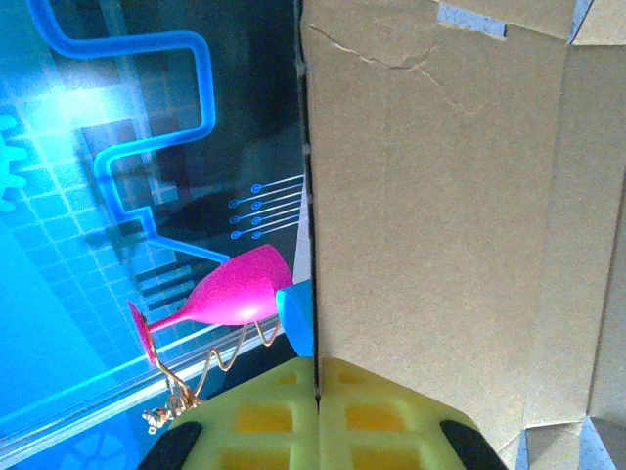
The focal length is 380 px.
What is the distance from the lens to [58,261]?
50.9 cm

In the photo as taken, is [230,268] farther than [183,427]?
Yes

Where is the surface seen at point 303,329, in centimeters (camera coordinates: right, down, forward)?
(-1.1, 9.0, 38.2)

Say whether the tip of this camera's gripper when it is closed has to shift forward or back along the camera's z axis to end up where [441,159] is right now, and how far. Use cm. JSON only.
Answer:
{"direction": "forward", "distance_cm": 3.2}

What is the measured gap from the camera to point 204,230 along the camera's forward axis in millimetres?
612

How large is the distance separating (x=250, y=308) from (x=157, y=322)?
0.10 m

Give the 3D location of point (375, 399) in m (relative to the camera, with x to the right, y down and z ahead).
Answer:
(0.011, 0.030, 0.072)

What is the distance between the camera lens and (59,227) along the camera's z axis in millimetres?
475

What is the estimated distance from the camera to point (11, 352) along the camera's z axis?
57.3cm

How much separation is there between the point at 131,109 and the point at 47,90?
0.256 feet

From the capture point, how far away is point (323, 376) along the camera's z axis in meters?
0.08

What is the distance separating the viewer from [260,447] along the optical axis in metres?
0.06

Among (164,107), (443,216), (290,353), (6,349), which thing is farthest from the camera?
(290,353)

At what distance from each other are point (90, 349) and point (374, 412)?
28.92 inches

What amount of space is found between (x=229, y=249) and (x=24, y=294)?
0.30m

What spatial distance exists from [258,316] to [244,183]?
0.757ft

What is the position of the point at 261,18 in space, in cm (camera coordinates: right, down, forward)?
(-5.9, -24.6, 42.4)

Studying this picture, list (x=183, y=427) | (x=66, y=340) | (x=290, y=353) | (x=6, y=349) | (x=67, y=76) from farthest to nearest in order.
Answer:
(x=290, y=353), (x=66, y=340), (x=6, y=349), (x=67, y=76), (x=183, y=427)

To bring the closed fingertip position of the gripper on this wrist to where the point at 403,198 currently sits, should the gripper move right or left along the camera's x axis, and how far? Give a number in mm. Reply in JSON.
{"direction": "right", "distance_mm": 27}

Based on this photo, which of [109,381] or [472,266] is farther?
[109,381]

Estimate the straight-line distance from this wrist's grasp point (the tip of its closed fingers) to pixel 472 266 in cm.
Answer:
8.2

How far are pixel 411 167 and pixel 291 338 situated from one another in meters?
0.34

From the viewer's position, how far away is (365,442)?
59mm

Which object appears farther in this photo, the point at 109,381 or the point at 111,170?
the point at 109,381

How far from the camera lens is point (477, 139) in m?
0.13

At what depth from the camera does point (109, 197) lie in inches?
19.04

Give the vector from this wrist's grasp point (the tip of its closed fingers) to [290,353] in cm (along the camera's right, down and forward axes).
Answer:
(-5.7, 23.7, 81.2)
